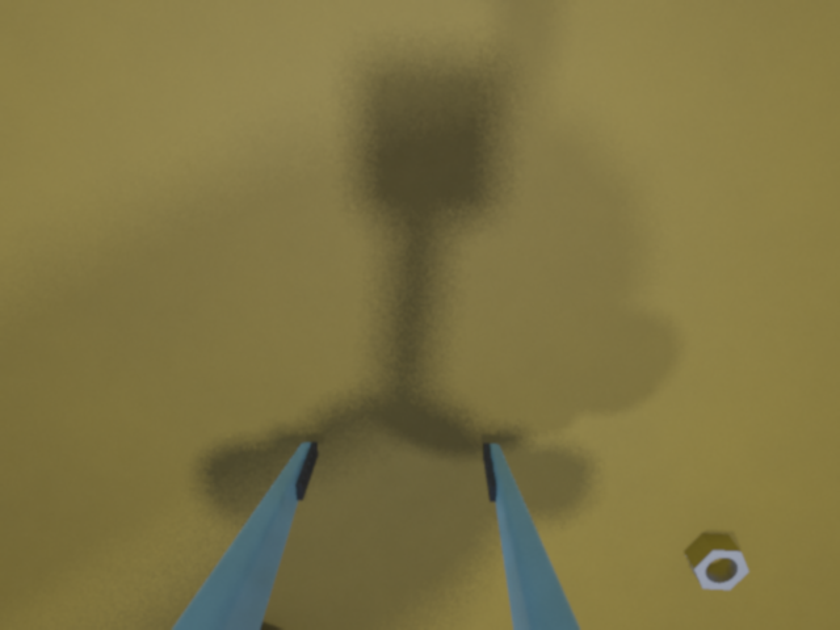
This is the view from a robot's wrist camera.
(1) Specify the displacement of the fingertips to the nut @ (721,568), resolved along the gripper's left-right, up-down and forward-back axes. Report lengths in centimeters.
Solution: 11.0 centimetres to the right / 4.9 centimetres down / 0.5 centimetres forward
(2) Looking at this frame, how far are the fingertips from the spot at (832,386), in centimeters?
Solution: 13.7 centimetres
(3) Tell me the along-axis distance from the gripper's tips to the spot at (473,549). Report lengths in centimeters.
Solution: 0.7 centimetres
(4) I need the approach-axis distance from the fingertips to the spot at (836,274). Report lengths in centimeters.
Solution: 0.7 centimetres
